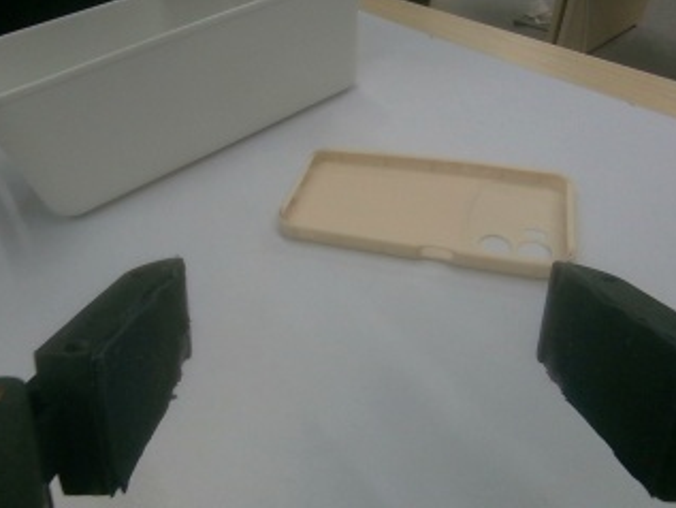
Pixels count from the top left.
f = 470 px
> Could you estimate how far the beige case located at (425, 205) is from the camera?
About 28.9 cm.
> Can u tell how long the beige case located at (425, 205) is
That's around 17.0 cm.
